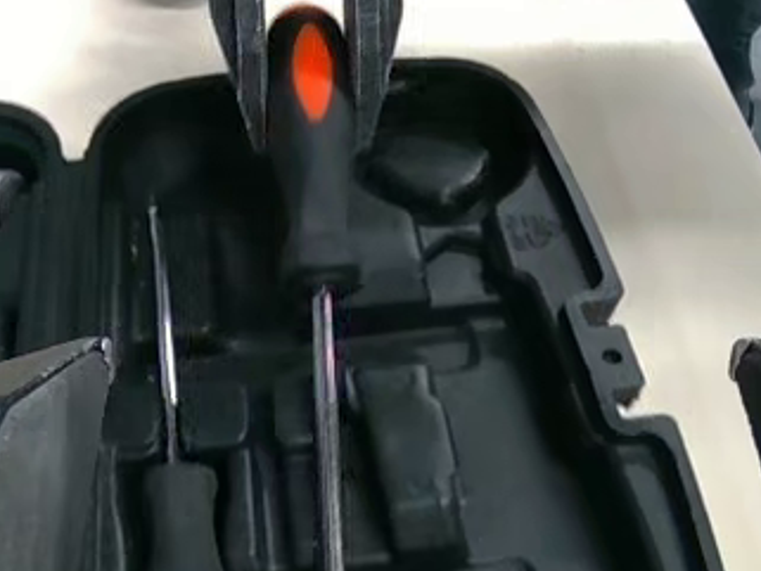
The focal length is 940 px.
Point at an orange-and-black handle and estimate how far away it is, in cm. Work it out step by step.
Location: (311, 114)
Opposite edges: (269, 149), (354, 147)
Span in the image = sqrt((354 - 269)**2 + (149 - 147)**2) = 85 px
Real span ~ 2.3 cm
Depth = focal length * real span / span in the image = 940 * 2.3 / 85 = 25.4 cm
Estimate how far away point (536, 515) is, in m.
0.238
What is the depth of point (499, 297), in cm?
27.1
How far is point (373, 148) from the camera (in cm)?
30.0
